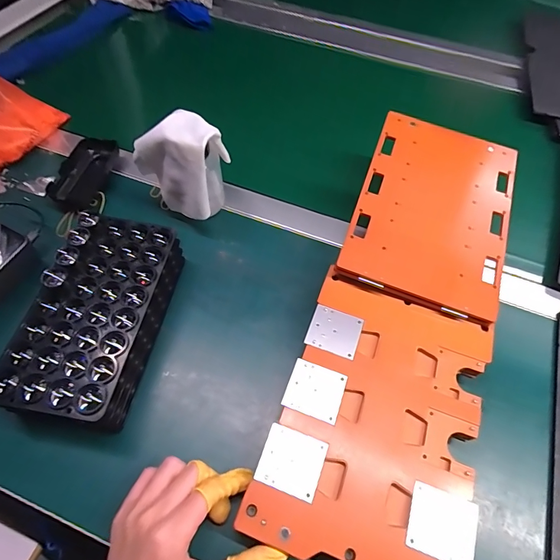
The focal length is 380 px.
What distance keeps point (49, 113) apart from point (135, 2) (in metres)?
0.35

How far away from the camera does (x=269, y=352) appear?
0.38m

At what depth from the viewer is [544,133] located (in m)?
0.57

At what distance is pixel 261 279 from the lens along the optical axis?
42.2 centimetres

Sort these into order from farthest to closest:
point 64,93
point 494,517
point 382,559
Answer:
point 64,93
point 494,517
point 382,559

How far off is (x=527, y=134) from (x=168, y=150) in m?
0.55

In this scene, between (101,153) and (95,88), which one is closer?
(101,153)

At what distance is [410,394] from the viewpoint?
1.094ft

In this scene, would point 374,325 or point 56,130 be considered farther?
point 56,130

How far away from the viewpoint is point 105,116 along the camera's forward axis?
2.707 feet

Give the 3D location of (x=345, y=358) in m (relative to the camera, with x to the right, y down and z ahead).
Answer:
(0.061, 0.073, 0.347)

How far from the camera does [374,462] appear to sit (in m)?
0.30

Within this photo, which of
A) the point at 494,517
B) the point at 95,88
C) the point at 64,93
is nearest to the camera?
the point at 494,517

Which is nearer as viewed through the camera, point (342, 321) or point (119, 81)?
point (342, 321)

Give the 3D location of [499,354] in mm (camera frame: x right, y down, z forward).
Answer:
(232, 79, 398)

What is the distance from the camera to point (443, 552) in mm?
271

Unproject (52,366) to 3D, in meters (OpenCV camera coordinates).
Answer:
(-0.188, 0.072, 0.311)

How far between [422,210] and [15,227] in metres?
0.42

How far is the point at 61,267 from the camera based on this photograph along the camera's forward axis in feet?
1.13

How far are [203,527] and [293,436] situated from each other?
0.325 feet

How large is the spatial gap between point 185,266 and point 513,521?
39.0 cm

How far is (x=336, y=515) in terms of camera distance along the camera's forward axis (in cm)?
28.3

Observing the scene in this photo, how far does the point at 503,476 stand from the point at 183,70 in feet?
2.63
